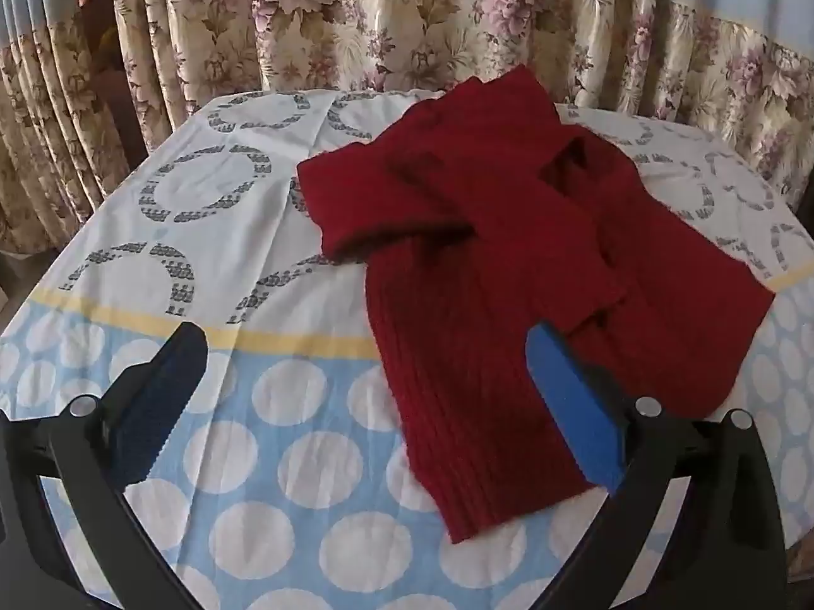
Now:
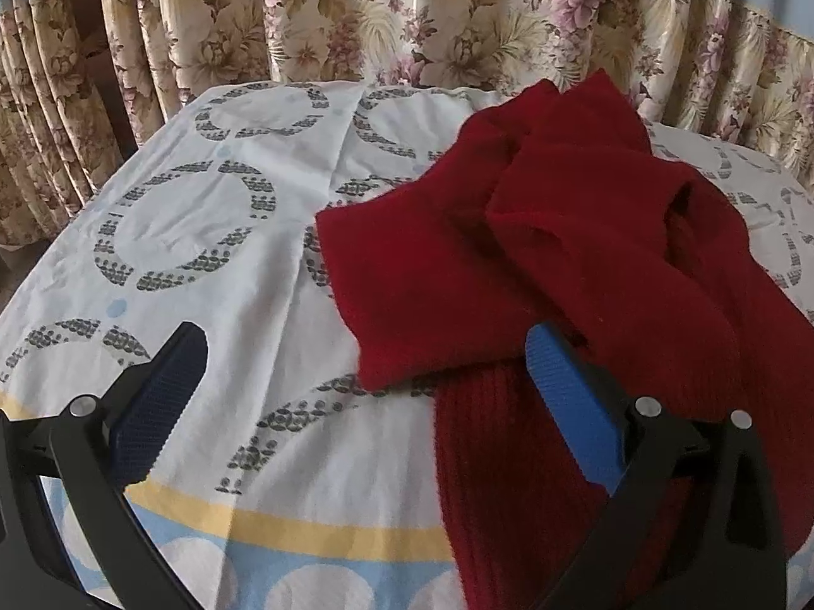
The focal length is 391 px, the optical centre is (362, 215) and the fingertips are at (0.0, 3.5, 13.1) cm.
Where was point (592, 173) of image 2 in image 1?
[493, 134]
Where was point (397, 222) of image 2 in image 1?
[347, 162]
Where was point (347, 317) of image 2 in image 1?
[315, 217]
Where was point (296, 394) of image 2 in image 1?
[282, 268]
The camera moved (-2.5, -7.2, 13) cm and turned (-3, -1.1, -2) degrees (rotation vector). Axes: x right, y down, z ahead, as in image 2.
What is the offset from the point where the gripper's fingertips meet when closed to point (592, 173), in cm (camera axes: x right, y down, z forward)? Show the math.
Match in image 1: (493, 134)
Lens distortion: too large to triangulate
Depth by eye ≈ 25.9 cm
Right of the camera ≈ 17.4 cm
Down from the camera ≈ -3.2 cm
Offset = (right, down, depth) - fingertips = (17.4, -3.2, 25.9) - (0.0, 3.5, 13.1) = (17.4, -6.7, 12.8) cm
Between the fingers? no
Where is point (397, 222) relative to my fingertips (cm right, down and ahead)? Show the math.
Match in image 1: (347, 162)
Lens distortion: small
With the camera's turn undone = (347, 162) rotated by (3, 1.1, 2) degrees = (357, 141)
Shift in y = 141 - 222 = -81 px
Pixels from centre = 141 - 215 = -74 px
Depth = (focal length * move down - pixels from centre * move ahead) / shift = (391 * (-7.2) - (-74) * 13) / (-81) = (-2815.2 - (-962)) / (-81) = -1853.2 / (-81) = 22.9 cm
Right of the camera = (x - centre x) * depth / focal length = (397 - 362) * 22.9 / 391 = 2.0 cm
Down from the camera = (y - centre y) * depth / focal length = (222 - 215) * 22.9 / 391 = 0.4 cm
Offset = (right, down, depth) - fingertips = (2.0, 0.4, 22.9) - (0.0, 3.5, 13.1) = (2.0, -3.1, 9.8) cm
Between the fingers? no
